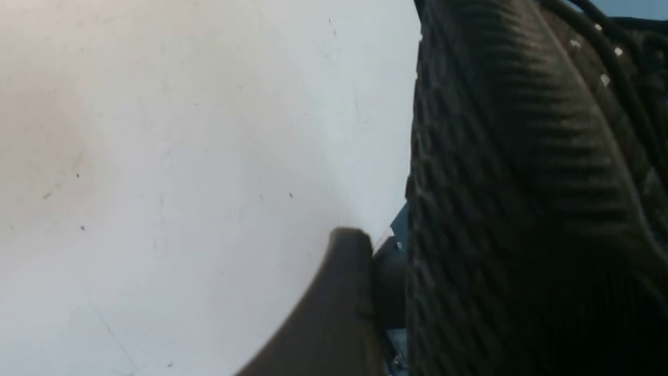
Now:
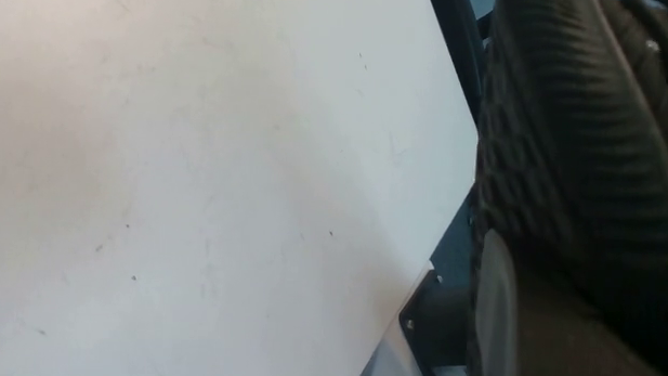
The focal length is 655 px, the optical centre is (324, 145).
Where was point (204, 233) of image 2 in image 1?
[159, 187]
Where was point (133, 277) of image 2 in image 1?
[82, 227]
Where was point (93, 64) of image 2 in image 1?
[48, 10]
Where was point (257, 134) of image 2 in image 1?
[218, 93]
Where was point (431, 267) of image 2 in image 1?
[391, 233]
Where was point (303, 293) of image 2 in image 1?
[259, 252]
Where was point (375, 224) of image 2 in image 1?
[336, 190]
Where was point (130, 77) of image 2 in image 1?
[87, 26]
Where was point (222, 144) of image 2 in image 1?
[181, 100]
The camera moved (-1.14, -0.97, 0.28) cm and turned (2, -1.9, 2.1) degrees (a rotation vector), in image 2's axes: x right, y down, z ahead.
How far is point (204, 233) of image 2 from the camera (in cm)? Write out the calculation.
In image 1: (159, 187)
Lens distortion: small
Corrected for the turn = (159, 187) rotated by (-2, 1.9, -2.1) degrees = (184, 215)
Parallax in x = 184 - 204 = -20 px
Pixels from centre = 184 - 324 = -140 px
Depth = (focal length · move right - pixels from centre · move ahead) / parallax = (655 · (-1.14) - (-140) · 0.28) / (-20) = (-746.7 - (-39.2)) / (-20) = -707.5 / (-20) = 35.4 cm
